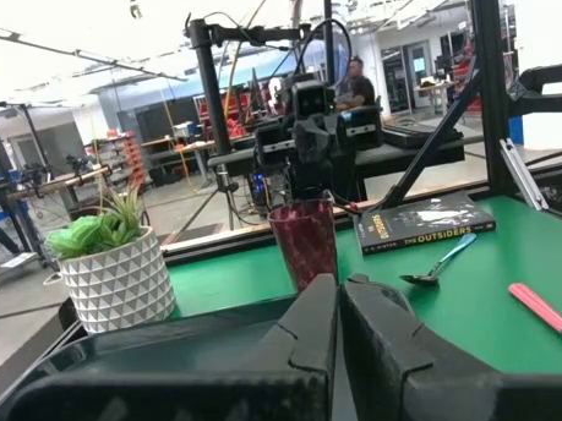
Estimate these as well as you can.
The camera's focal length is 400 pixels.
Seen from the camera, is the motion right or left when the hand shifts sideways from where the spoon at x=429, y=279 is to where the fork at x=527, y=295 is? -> Right.
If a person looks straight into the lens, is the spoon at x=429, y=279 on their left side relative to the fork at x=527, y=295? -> No.
